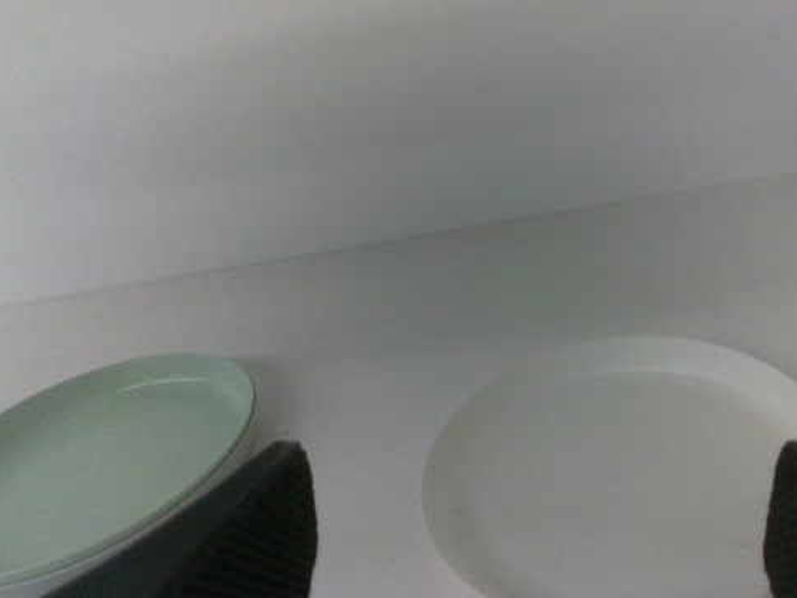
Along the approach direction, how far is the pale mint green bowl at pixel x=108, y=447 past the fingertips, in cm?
28.8 centimeters
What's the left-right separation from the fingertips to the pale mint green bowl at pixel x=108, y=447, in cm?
Left: 24.0 centimeters
